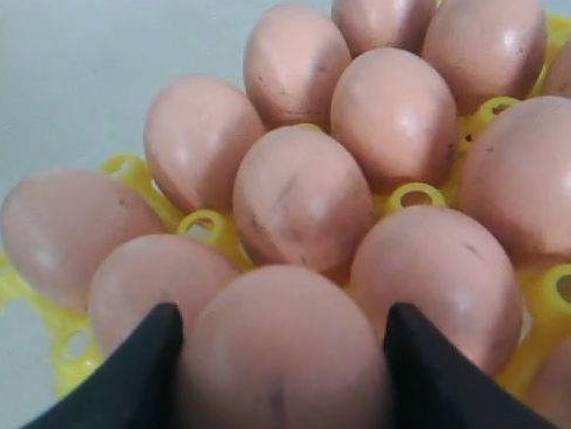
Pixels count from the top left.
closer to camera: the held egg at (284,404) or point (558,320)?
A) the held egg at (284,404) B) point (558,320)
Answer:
A
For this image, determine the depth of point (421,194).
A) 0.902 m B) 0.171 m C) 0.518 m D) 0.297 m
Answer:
B
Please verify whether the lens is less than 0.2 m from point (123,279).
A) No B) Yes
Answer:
B
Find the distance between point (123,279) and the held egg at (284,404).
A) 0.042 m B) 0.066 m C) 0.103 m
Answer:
B
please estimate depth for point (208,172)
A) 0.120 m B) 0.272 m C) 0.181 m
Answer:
C
